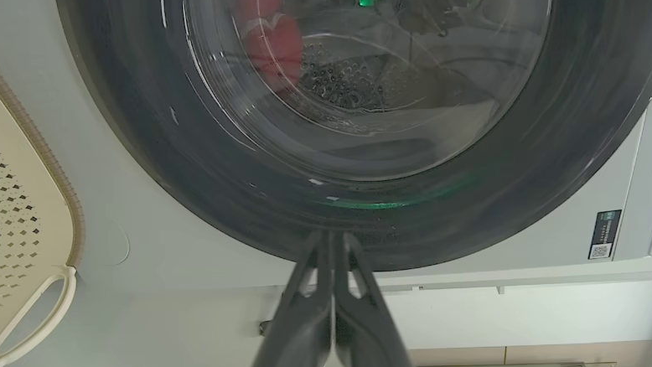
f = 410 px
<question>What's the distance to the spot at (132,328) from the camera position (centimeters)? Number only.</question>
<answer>69.3</answer>
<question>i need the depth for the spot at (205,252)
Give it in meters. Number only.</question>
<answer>0.489</answer>
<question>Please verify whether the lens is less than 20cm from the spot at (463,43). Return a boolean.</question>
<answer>false</answer>
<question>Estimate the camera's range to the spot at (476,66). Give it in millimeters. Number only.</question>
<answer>362</answer>
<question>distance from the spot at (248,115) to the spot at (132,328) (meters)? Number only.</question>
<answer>0.491</answer>
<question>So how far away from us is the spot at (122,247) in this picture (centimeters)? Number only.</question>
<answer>50.0</answer>
